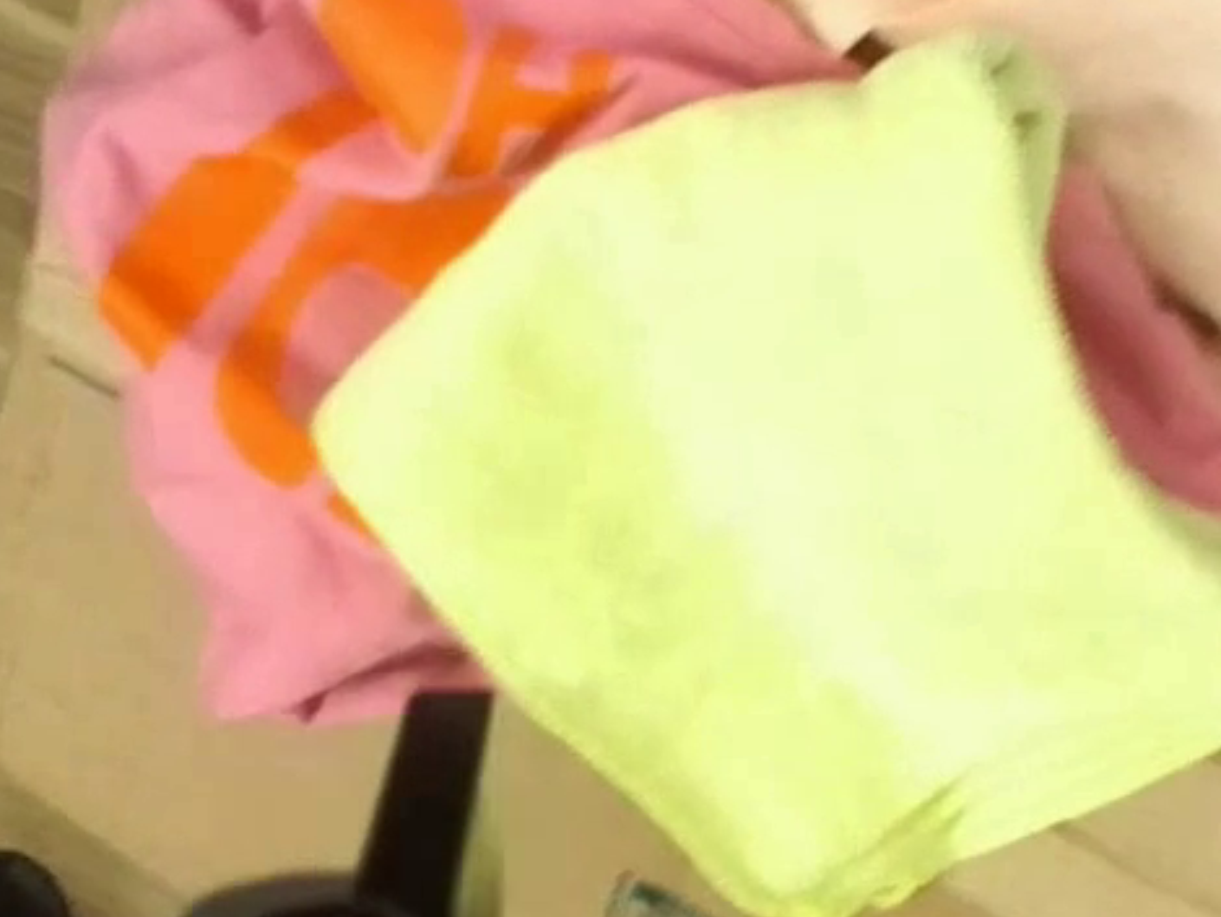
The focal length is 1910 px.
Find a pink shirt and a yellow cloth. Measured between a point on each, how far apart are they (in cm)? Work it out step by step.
Pink shirt: at (448, 1), depth: about 34.9 cm
Yellow cloth: at (723, 463), depth: about 35.5 cm
Offset in the image plane: about 9.9 cm
Depth offset = 35.5 - 34.9 = 0.6 cm
Distance = sqrt(offset in the image plane^2 + depth offset^2) = sqrt(9.9^2 + 0.6^2) = 9.9 cm
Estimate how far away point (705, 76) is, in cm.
34.4
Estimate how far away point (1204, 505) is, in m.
0.334
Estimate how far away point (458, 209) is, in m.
0.367
